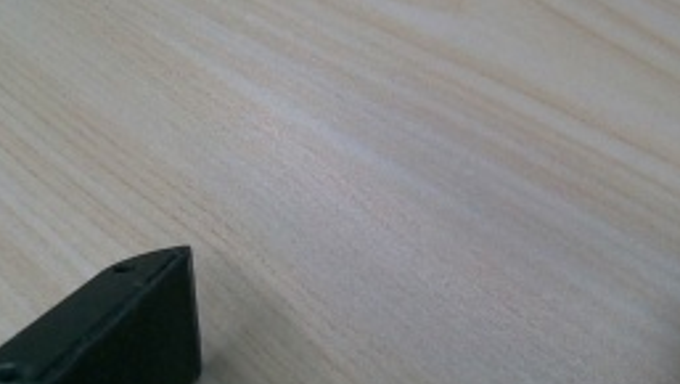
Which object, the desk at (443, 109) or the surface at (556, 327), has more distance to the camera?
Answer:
The desk at (443, 109).
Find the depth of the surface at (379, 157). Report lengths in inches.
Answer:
4.7 inches.
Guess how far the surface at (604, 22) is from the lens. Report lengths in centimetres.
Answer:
13.2 centimetres.
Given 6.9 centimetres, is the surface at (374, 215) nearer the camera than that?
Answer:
No.
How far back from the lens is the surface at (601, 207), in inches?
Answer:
4.2 inches.
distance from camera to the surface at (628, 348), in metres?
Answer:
0.093 metres.
